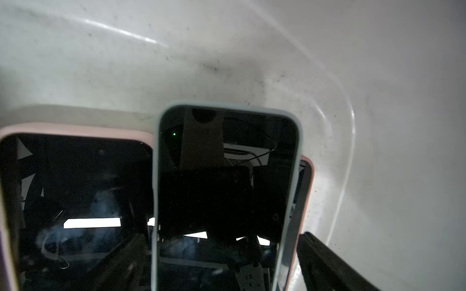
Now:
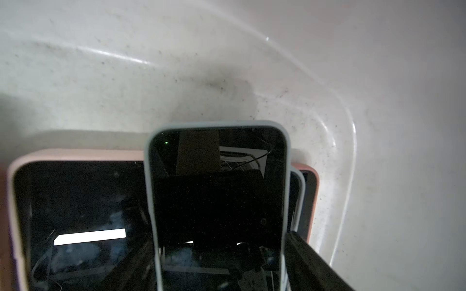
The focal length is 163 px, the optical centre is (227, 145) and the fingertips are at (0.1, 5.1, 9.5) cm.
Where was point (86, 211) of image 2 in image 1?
[70, 188]
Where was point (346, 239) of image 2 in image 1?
[339, 233]
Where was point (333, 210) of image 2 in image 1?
[327, 204]
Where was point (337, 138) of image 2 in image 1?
[335, 128]
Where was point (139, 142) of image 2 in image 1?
[128, 121]
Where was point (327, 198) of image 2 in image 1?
[322, 190]
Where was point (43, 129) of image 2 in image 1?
[28, 102]
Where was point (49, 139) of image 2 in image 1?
[34, 112]
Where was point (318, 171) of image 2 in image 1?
[314, 163]
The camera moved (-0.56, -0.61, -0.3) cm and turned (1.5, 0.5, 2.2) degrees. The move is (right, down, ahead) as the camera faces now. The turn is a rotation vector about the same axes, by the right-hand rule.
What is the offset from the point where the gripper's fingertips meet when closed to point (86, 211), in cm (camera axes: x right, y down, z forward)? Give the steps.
Same point in image 1: (70, 188)
Lens distortion: small
With the camera's turn undone = (70, 188) rotated by (-1.5, -0.5, -2.2) degrees = (68, 199)
Parallax in x = 68 − 86 = -18 px
Pixels from centre = 68 − 227 = -159 px
Depth = (focal length × move right − pixels from centre × move ahead) ÷ parallax = (163 × (-0.56) − (-159) × (-0.3)) ÷ (-18) = (-91.28 − 47.7) ÷ (-18) = -138.98 ÷ (-18) = 7.7 cm
Right of the camera ≈ -6.7 cm
Down from the camera ≈ 2.9 cm
Offset = (right, down, depth) − fingertips = (-6.7, 2.9, 7.7) − (0.1, 5.1, 9.5) = (-6.8, -2.2, -1.8) cm
Between the fingers? no
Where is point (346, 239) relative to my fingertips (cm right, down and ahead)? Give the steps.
Same point in image 1: (339, 233)
Lens distortion: small
With the camera's turn undone = (339, 233) rotated by (-1.5, -0.5, -2.2) degrees = (342, 234)
Parallax in y = 234 − 239 = -5 px, too small to triangulate
Depth ≈ 13.5 cm
Right of the camera ≈ 9.9 cm
Down from the camera ≈ 7.3 cm
Offset = (right, down, depth) − fingertips = (9.9, 7.3, 13.5) − (0.1, 5.1, 9.5) = (9.8, 2.2, 4.0) cm
Between the fingers? no
